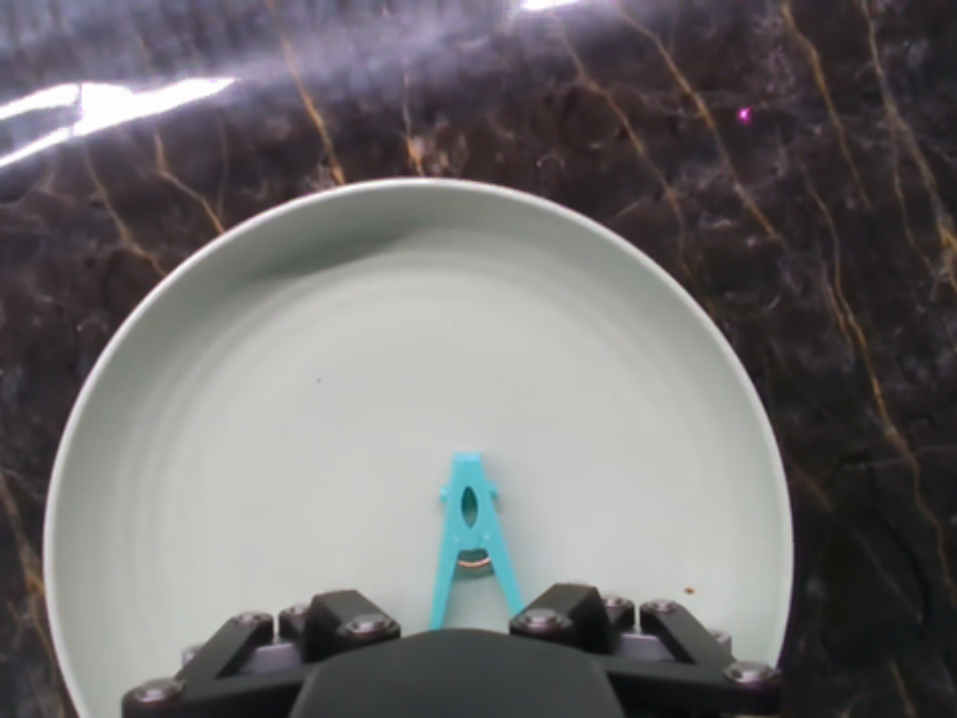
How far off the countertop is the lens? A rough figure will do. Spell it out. twenty-seven centimetres
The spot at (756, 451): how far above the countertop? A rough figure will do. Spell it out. three centimetres
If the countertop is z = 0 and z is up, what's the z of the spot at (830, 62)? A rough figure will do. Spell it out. zero centimetres
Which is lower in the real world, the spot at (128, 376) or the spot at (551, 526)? the spot at (551, 526)
